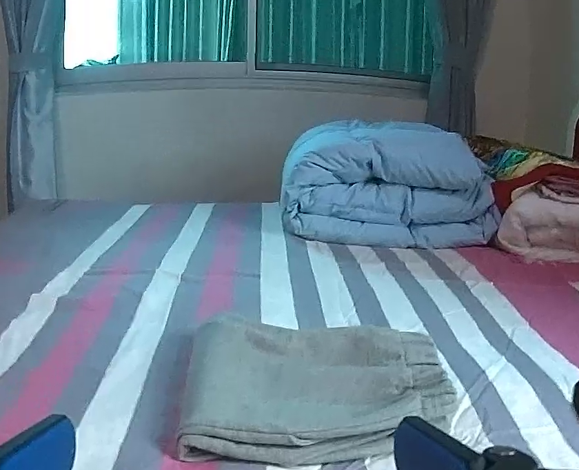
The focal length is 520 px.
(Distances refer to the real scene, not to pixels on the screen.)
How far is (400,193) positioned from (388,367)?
28.29 inches

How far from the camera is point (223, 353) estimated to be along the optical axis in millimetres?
554

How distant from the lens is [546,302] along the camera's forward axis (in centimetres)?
89.4

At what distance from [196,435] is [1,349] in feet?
1.207

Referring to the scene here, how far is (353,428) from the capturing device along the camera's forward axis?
45.9 centimetres

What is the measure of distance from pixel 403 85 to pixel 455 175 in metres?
0.990

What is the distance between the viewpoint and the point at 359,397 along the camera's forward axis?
508mm

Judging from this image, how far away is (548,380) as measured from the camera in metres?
0.616

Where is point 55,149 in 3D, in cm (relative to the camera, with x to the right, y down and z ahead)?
(-93.2, -37.0, 188.6)

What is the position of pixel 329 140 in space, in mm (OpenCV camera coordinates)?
(99, -232, 1236)

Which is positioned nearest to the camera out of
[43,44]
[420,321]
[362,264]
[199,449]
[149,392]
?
[199,449]

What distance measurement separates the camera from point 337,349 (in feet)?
1.913

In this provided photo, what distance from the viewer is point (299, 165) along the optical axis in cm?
119.5

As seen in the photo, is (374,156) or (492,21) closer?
(374,156)

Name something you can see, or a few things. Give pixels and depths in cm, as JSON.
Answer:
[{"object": "striped bed sheet", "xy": [141, 301], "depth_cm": 80.9}]

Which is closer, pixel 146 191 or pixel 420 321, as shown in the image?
pixel 420 321

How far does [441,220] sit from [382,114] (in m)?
0.947

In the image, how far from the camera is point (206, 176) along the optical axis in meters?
1.976
